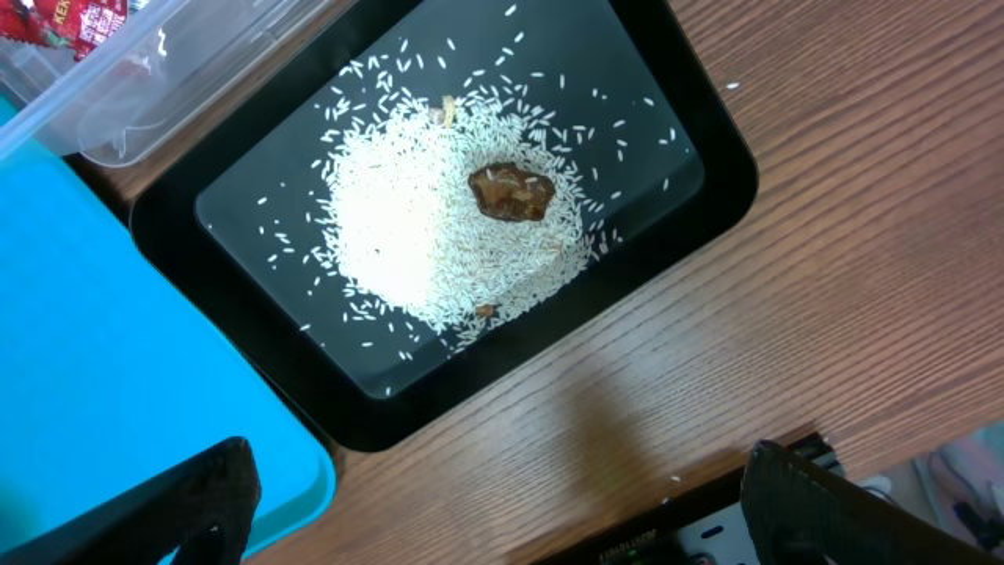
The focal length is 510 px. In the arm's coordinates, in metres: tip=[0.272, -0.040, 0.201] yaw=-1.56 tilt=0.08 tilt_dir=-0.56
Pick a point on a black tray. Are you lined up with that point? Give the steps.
Black tray: pixel (678, 220)
Going straight down, the gripper lands at: (485, 218)
Gap right in the picture: about 0.109 m
Gap up in the picture: about -0.003 m
Picture right, in the arm's axes = (cos(yaw), sin(yaw)) = (cos(-1.56), sin(-1.56)) = (0.011, -1.000)
Picture up, in the arm's axes = (-sin(yaw), cos(yaw)) = (1.000, 0.011)
Move = gap right * picture right + gap up * picture up = 0.109 * (0.011, -1.000) + (-0.003) * (1.000, 0.011) = (-0.002, -0.109) m
Goal = tip + move = (0.272, -0.040) + (-0.002, -0.109) = (0.270, -0.149) m
Length of the move = sqrt((-0.002)^2 + (-0.109)^2) = 0.109 m
Lined up (within 0.02 m)? 0.109 >= 0.02, so no
